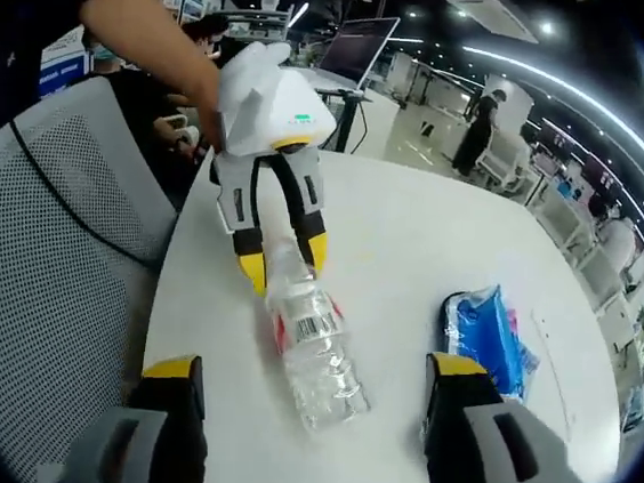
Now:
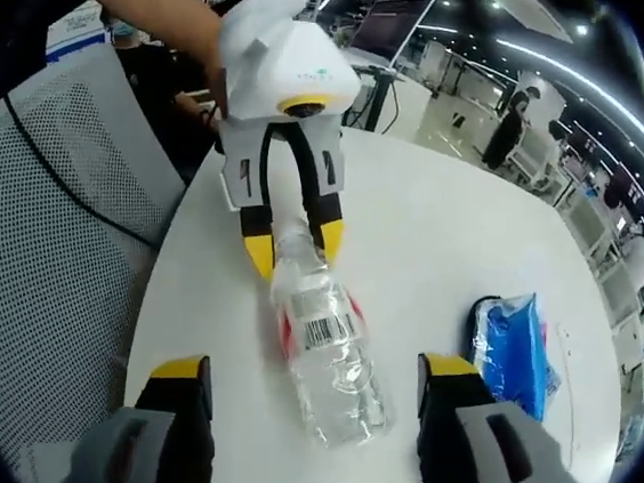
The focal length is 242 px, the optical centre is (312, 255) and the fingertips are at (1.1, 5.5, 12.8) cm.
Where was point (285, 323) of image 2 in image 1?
[279, 324]
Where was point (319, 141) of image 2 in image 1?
[300, 167]
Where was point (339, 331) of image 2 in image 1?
[323, 327]
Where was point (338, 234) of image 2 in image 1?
[323, 246]
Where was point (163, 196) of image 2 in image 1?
[155, 219]
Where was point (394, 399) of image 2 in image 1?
[375, 382]
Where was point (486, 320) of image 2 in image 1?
[456, 312]
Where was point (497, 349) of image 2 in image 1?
[468, 336]
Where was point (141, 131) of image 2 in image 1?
[134, 159]
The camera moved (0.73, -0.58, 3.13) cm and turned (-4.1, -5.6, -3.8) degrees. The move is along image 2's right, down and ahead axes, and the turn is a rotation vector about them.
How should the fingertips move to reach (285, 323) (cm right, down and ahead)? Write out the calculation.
Same point in image 1: (279, 324)
Lens distortion: small
With the camera's turn undone = (279, 324) rotated by (4.1, 5.6, 3.8) degrees = (299, 304)
Parallax in y = 304 − 323 = -19 px
Pixels from centre = 304 − 255 = 49 px
Depth = (focal length × move down − pixels from centre × move ahead) ÷ parallax = (242 × (-0.58) − 49 × 3.13) ÷ (-19) = (-140.36 − 153.37) ÷ (-19) = -293.73 ÷ (-19) = 15.5 cm
Right of the camera ≈ -1.8 cm
Down from the camera ≈ 4.5 cm
From the fingertips = (right, down, depth) − fingertips = (-1.8, 4.5, 15.5) − (1.1, 5.5, 12.8) = (-2.9, -1.0, 2.7) cm
Between the fingers? no
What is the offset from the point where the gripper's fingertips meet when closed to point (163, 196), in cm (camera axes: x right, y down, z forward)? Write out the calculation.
Same point in image 1: (155, 219)
Lens distortion: too large to triangulate
Depth ≈ 22.8 cm
Right of the camera ≈ -16.6 cm
Down from the camera ≈ -6.5 cm
From the fingertips = (right, down, depth) − fingertips = (-16.6, -6.5, 22.8) − (1.1, 5.5, 12.8) = (-17.7, -12.0, 10.0) cm
Between the fingers? no
